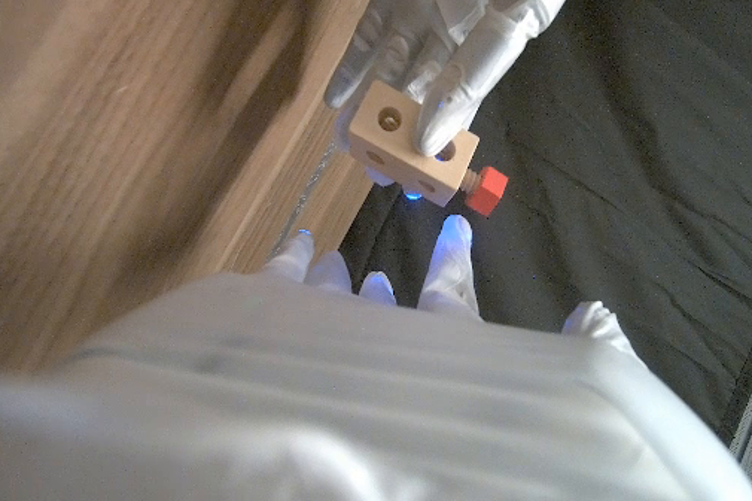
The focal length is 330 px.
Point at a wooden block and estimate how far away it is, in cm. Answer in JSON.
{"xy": [383, 125], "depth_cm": 17.5}
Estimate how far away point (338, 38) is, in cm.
28.8
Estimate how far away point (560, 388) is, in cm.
6.3
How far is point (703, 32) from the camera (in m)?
0.70
